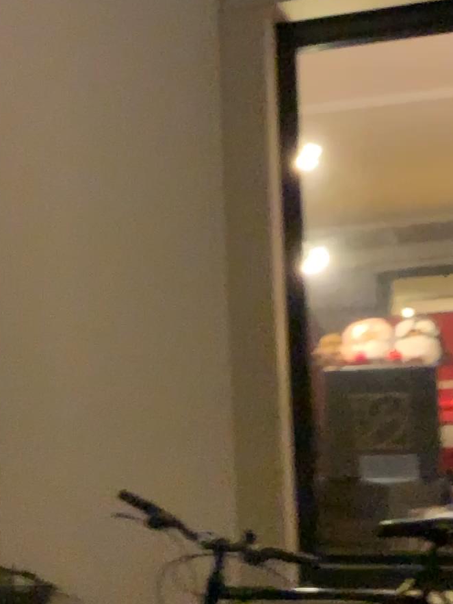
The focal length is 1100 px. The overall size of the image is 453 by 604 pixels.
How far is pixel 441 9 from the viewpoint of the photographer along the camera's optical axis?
3569mm

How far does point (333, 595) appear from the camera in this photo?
10.3 ft

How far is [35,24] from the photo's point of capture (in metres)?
3.87

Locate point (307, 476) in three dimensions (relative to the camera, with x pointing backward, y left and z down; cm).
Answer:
(-369, -27, 58)

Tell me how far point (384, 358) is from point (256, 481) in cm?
60

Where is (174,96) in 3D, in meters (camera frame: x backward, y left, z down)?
(-3.73, 0.18, -0.69)

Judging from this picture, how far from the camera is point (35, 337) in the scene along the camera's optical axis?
3.74 m

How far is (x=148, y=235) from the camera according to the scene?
12.1 feet

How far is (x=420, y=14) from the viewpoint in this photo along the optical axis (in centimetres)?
359

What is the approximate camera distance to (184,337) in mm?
3635

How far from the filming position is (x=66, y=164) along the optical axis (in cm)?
379

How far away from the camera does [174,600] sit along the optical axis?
352 centimetres

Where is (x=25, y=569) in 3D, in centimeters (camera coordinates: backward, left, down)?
(-370, 68, 91)
